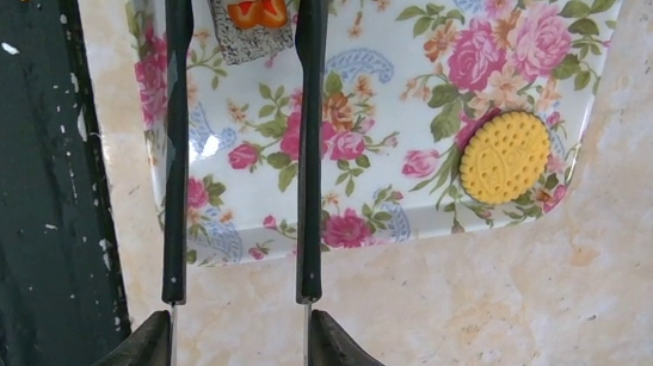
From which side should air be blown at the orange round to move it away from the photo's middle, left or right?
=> left
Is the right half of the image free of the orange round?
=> no
